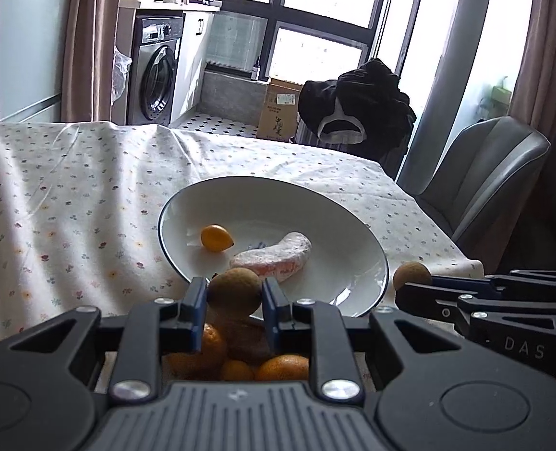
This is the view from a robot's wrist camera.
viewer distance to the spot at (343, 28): 247 centimetres.
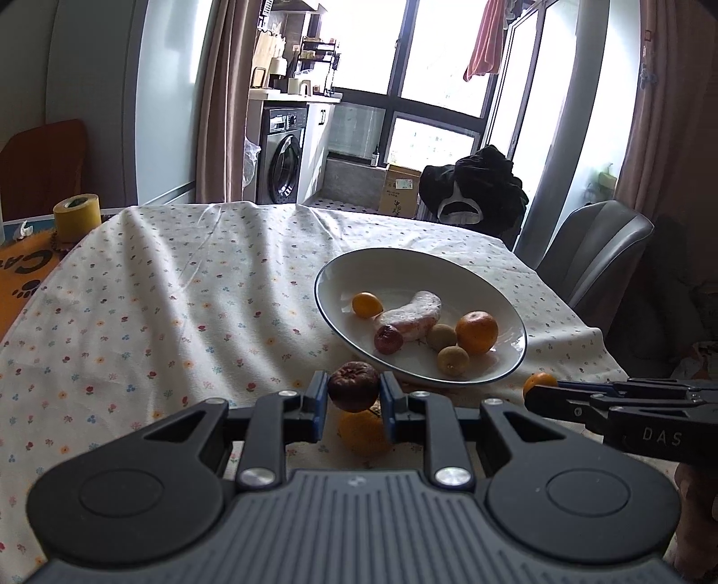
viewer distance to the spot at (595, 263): 89 centimetres.
